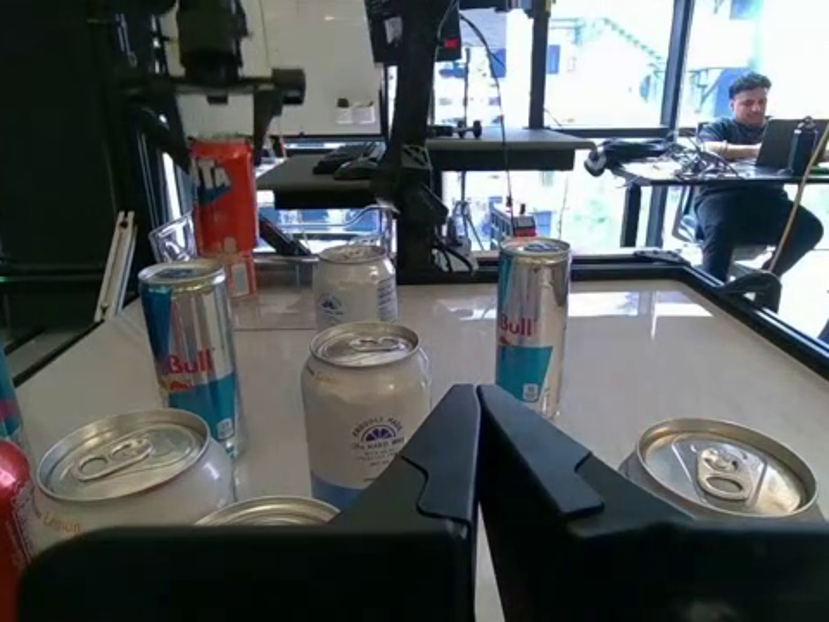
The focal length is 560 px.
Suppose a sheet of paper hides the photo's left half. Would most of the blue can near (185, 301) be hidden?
Yes

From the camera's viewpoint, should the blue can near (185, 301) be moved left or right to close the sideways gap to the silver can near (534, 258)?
Right

